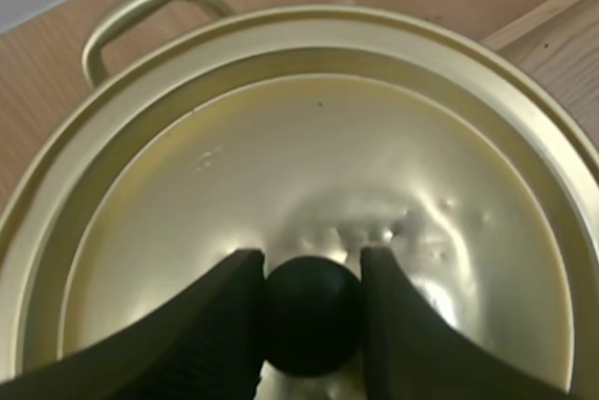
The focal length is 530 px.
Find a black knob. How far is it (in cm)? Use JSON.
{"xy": [313, 323], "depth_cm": 11.4}
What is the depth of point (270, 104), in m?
0.15
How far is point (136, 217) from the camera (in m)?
0.14
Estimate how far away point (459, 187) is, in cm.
14.6
